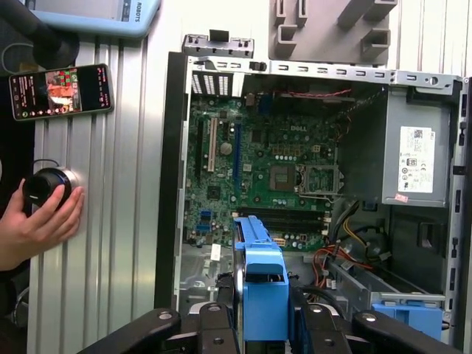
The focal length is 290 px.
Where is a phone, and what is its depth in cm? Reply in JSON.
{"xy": [79, 90], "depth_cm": 47.7}
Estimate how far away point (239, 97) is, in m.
0.479
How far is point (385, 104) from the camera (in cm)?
34.9
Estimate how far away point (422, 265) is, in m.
0.395
